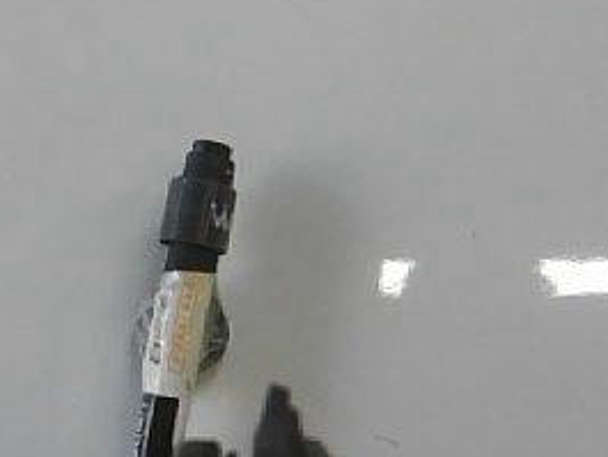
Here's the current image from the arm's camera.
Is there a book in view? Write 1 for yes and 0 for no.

0

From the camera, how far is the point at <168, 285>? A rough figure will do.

34 cm, roughly.

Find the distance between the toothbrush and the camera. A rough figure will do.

The camera can't see the toothbrush from here.

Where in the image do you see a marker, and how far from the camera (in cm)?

<182, 341>, 34 cm

